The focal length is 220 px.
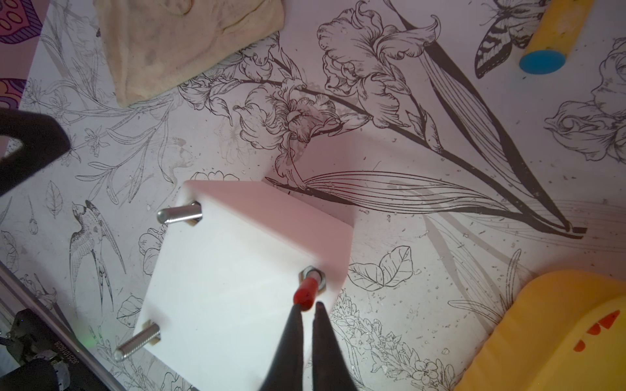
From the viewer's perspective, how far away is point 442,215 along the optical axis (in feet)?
0.65

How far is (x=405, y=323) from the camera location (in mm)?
208

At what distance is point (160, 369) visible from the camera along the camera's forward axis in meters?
0.28

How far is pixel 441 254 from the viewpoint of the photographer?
19.9 cm

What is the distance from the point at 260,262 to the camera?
120 mm

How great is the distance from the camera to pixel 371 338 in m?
0.22

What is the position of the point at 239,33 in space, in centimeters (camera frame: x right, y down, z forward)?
(-7.0, -15.2, 22.7)

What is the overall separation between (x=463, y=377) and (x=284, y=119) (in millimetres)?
274

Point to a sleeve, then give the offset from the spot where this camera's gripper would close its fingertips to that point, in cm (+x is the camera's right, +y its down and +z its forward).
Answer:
[306,293], offset (-0.1, -0.9, 0.3)

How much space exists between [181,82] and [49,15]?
0.24m

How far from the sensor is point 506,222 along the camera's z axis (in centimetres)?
18.7

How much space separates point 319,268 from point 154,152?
0.26 m

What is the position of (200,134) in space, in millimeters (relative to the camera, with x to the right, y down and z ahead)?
(-122, -62, 253)

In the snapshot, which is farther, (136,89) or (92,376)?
(92,376)

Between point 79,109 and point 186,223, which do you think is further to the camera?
point 79,109

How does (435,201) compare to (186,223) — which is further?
(435,201)

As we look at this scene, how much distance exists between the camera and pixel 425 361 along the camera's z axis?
205 millimetres

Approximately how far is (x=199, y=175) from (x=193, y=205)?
14.5 centimetres
